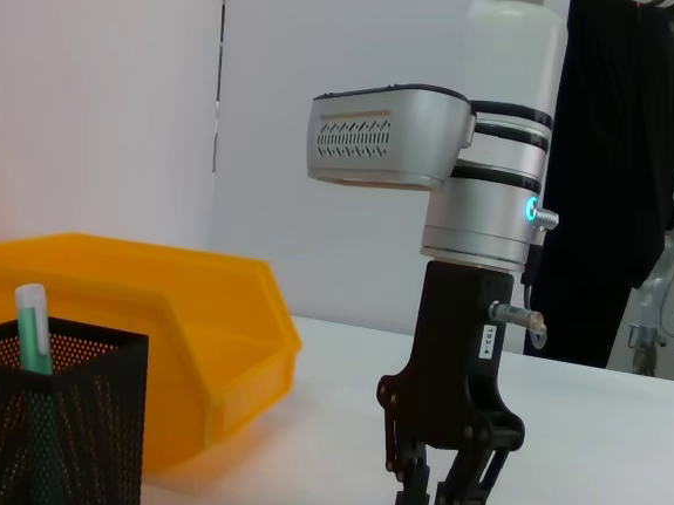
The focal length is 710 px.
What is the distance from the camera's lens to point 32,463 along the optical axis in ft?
0.995

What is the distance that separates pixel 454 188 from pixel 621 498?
0.832 ft

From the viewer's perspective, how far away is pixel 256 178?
87.5 cm

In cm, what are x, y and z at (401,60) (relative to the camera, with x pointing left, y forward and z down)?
(-7.3, 80.7, -21.7)

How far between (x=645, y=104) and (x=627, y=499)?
99.3 cm

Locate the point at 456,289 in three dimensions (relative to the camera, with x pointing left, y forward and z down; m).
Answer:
(-0.059, 0.350, 0.018)

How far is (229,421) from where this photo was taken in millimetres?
434

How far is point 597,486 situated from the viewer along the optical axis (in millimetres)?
479

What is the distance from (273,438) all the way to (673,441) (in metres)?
0.317

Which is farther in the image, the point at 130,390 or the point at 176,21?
the point at 176,21

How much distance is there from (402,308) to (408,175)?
0.530 metres

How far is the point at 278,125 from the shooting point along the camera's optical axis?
85.8 cm

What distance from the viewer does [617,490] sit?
47.5cm

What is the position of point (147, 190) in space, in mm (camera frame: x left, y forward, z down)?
(203, 765, -67)

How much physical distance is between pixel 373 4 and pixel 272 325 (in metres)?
0.444

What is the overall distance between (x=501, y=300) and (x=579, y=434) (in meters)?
0.271

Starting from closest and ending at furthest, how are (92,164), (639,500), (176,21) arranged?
(639,500), (92,164), (176,21)

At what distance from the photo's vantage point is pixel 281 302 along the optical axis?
0.539 meters

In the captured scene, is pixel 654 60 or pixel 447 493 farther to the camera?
pixel 654 60

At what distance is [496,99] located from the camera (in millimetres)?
348

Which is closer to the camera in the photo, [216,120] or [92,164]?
[92,164]

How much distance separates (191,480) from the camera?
441mm

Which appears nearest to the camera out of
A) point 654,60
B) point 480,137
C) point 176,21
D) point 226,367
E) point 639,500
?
point 480,137
